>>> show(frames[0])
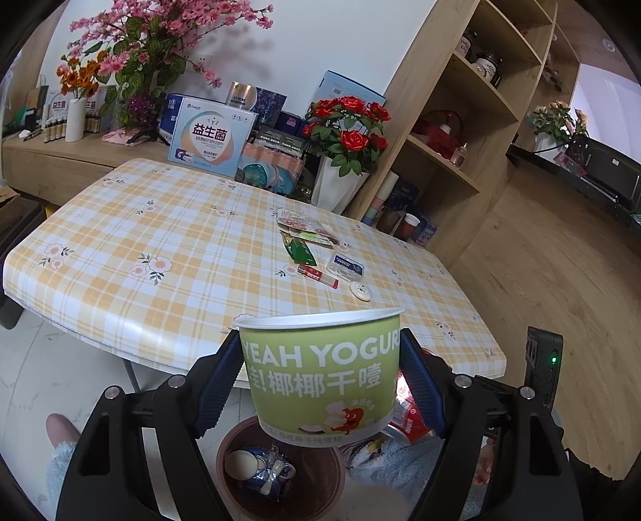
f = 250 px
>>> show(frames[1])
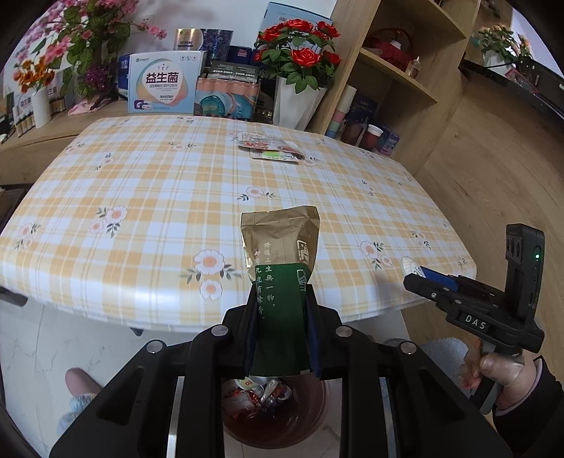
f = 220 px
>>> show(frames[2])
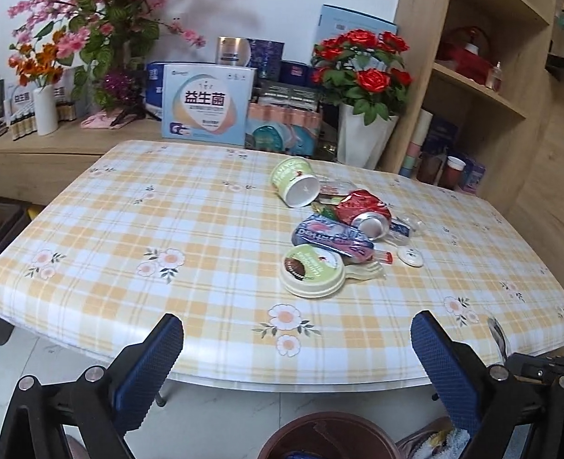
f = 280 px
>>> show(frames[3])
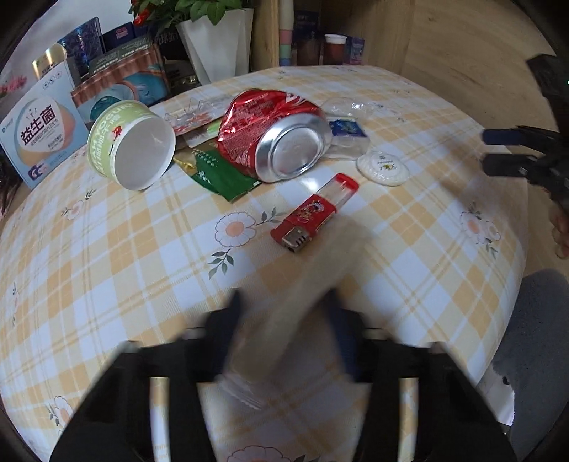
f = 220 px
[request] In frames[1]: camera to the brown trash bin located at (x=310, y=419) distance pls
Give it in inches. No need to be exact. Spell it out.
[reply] Fourteen inches
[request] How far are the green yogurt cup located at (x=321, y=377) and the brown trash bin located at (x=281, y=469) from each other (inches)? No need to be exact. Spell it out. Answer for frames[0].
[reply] Twenty-five inches
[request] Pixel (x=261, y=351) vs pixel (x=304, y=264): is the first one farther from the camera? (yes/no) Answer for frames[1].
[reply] No
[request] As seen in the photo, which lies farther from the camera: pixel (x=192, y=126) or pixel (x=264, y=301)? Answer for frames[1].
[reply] Pixel (x=192, y=126)
